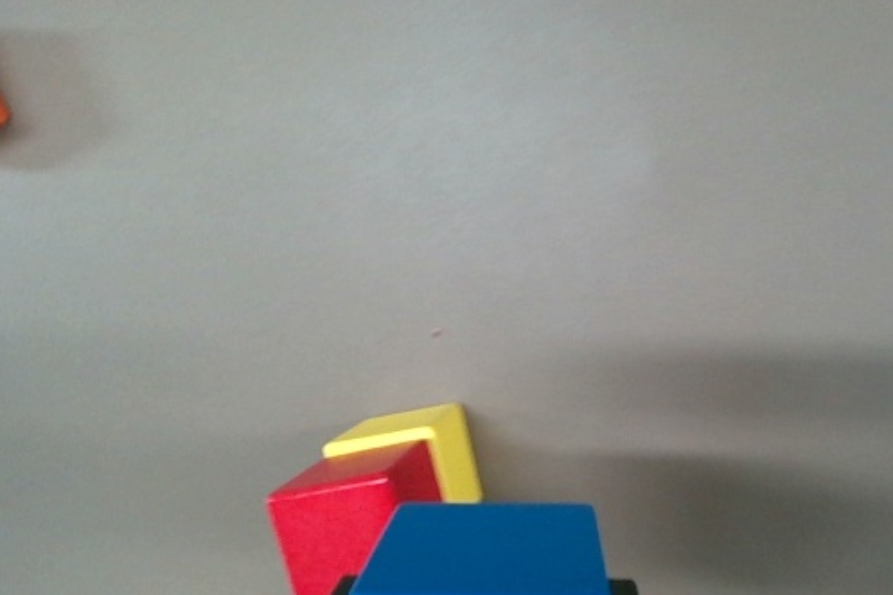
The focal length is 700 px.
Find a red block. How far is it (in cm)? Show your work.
Location: (331, 513)
Edges: (286, 560), (416, 442)
Size in pixels = sqrt((416 - 286)**2 + (560 - 442)**2) = 176 px
Real size ~ 6.4 cm
Depth = focal length * real size / size in pixels = 700 * 6.4 / 176 = 25.5 cm
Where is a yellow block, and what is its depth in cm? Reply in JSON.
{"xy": [439, 425], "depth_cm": 30.2}
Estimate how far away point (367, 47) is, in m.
0.315
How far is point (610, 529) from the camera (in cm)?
33.5
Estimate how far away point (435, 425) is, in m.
0.300
